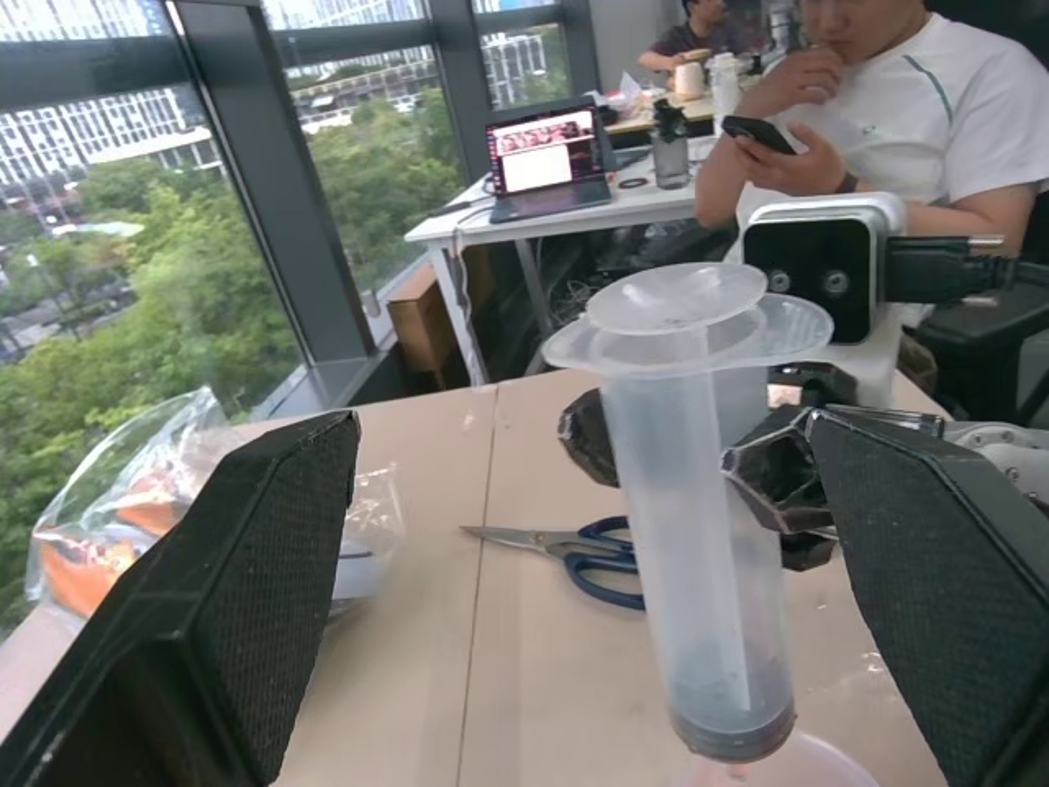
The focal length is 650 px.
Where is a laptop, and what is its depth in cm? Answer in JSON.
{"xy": [544, 154], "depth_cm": 160.4}
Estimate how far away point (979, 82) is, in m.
0.866
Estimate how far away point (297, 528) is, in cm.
7.6
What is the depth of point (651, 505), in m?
0.160
